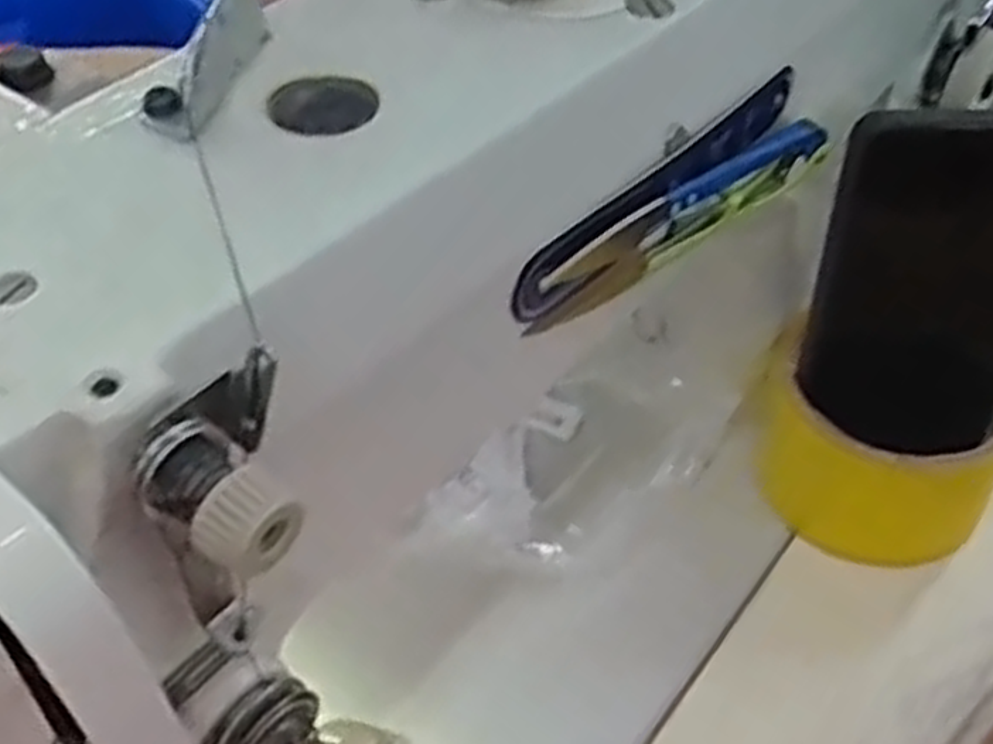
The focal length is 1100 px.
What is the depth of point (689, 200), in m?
0.270
